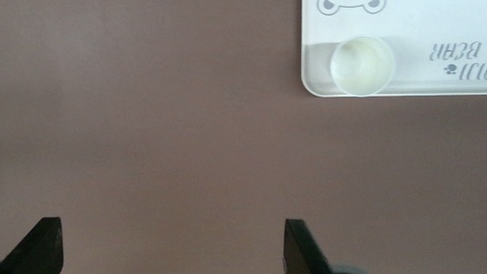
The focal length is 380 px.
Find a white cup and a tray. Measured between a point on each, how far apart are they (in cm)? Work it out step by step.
White cup: at (363, 60), depth ≈ 54.1 cm
Tray: at (404, 9), depth ≈ 52.4 cm
Gap across the image ≈ 8.7 cm
Depth gap = 54.1 - 52.4 = 1.7 cm
Total distance = √(gap across the image² + depth gap²) = √(8.7² + 1.7²) = 8.9 cm
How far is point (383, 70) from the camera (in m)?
0.539
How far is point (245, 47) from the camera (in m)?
0.562
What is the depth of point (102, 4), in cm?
58.1
